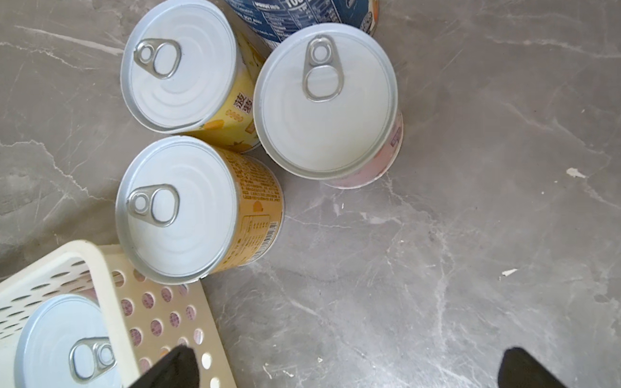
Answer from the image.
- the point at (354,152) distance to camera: 160 mm
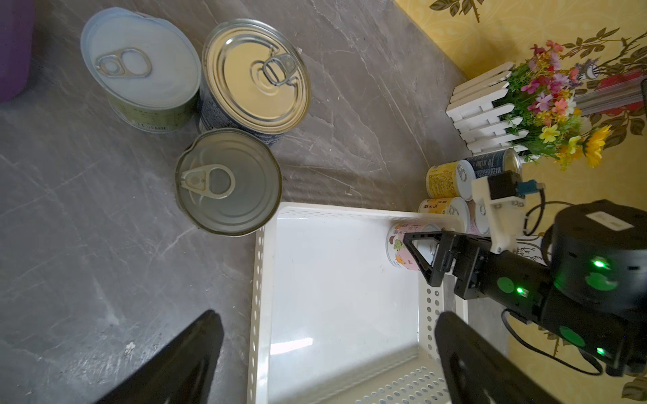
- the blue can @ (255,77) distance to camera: 180 mm
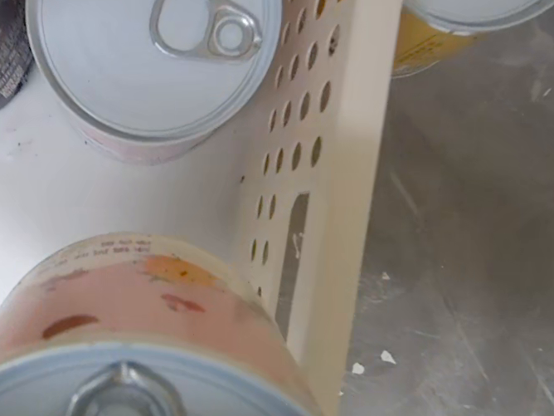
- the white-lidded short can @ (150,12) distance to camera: 166 mm
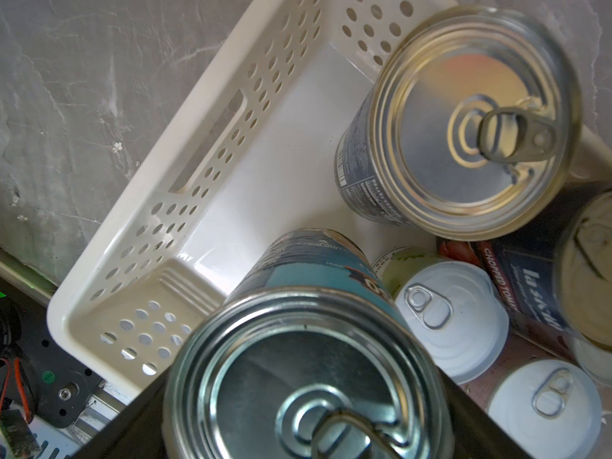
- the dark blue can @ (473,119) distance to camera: 112 mm
